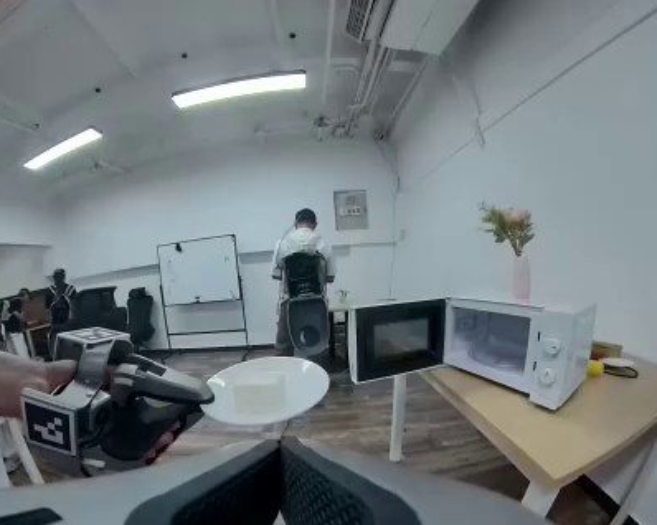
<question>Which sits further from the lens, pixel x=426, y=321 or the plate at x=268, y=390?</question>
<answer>pixel x=426, y=321</answer>
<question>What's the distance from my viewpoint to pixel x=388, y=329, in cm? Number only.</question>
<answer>77.2</answer>
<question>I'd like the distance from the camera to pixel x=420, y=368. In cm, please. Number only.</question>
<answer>79.2</answer>
